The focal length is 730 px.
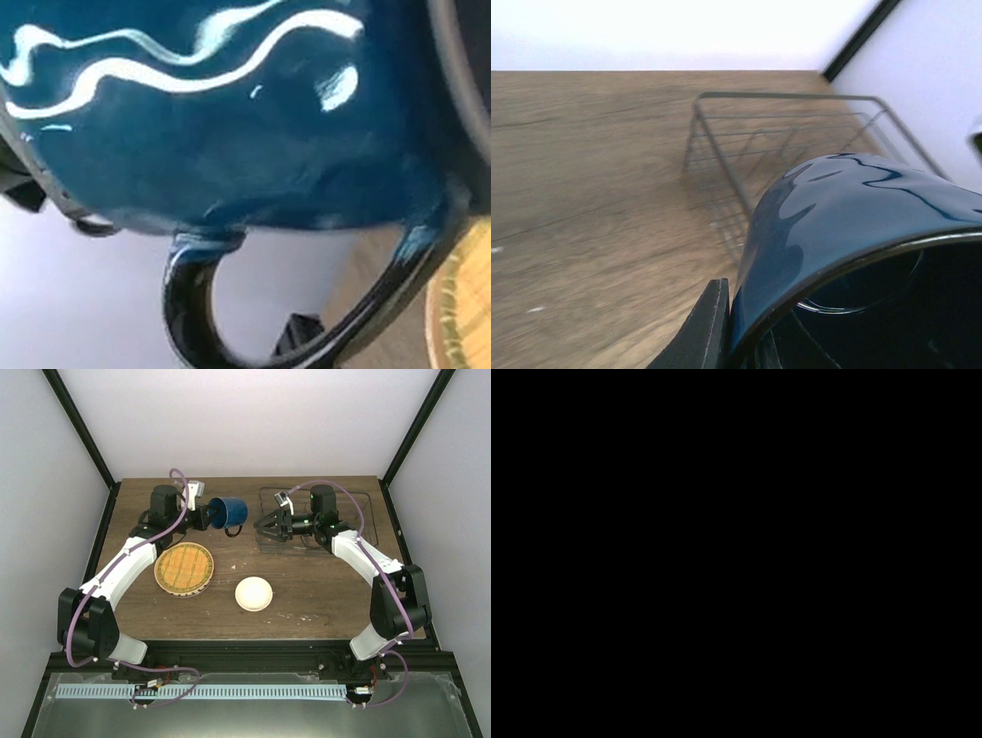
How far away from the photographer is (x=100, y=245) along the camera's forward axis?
2.471 feet

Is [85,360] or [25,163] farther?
[85,360]

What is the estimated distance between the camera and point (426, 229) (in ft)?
0.392

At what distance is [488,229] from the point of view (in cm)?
42.5

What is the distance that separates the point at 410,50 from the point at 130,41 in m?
0.047

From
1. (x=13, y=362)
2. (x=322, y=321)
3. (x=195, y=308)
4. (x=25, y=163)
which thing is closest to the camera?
(x=195, y=308)

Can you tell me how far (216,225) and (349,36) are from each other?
5.6cm

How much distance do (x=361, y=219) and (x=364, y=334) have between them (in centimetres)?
2.5

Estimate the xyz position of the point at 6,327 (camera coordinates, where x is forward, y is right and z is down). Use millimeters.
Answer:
(770, -258, 154)

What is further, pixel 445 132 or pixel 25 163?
pixel 25 163

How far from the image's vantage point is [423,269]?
0.126 metres

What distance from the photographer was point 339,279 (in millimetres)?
725

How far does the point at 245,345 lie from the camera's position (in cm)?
83.0

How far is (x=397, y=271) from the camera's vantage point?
5.00 inches

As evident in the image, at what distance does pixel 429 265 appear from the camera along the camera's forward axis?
12.6 centimetres

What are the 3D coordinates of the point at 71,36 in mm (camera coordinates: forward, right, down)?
(128, -30, -25)

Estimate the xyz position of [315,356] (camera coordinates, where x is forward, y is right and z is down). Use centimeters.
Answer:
(13.8, 1.4, 3.4)

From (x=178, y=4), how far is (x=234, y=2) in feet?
0.035

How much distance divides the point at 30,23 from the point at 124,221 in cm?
4.2

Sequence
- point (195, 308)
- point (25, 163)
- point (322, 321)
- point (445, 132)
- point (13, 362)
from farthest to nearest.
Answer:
point (13, 362) → point (322, 321) → point (25, 163) → point (195, 308) → point (445, 132)

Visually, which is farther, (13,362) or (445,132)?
(13,362)

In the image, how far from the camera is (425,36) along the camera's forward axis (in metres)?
0.097
